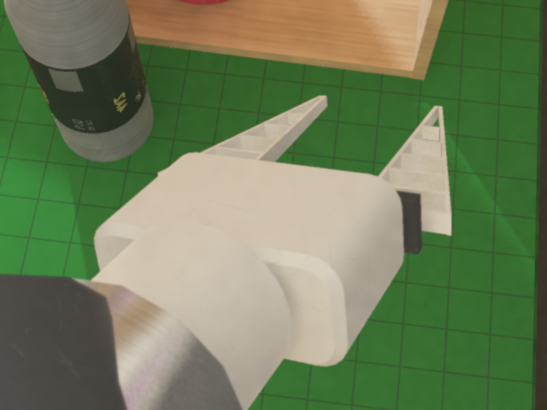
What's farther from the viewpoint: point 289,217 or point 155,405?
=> Point 289,217.
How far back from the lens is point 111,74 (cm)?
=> 50.9 cm.
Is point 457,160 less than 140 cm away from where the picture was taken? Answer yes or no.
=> Yes.
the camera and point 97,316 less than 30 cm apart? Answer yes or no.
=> Yes.
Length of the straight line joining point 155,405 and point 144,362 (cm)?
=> 1.1 cm.
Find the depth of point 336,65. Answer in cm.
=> 61.9 cm.
